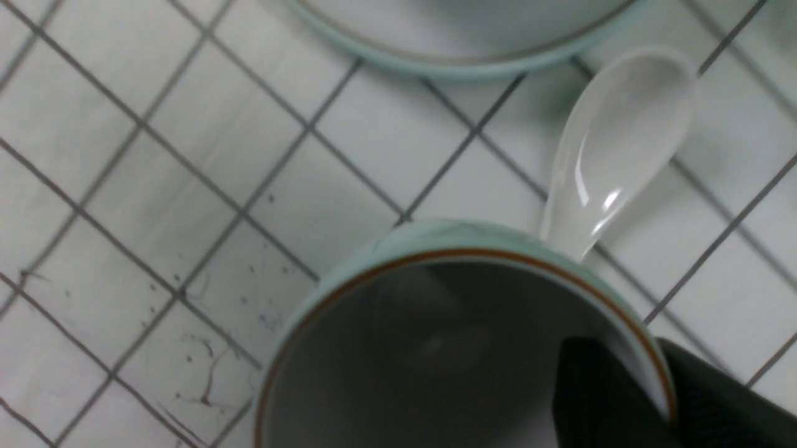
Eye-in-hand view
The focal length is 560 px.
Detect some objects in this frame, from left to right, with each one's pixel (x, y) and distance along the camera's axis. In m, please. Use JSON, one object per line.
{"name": "light green plate", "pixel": [456, 38], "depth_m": 0.193}
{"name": "white ceramic spoon", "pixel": [627, 123], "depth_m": 0.198}

